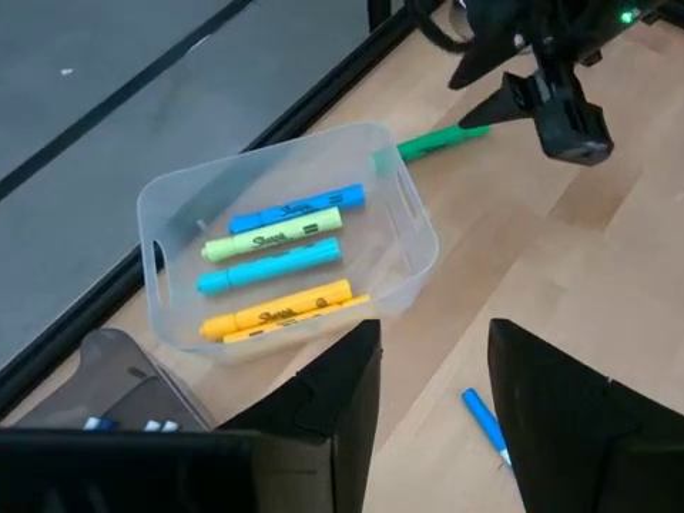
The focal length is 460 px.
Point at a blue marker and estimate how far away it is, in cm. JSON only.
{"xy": [344, 198], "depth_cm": 40.7}
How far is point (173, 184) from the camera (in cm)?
35.3
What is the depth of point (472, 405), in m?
0.338
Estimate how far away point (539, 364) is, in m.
0.080
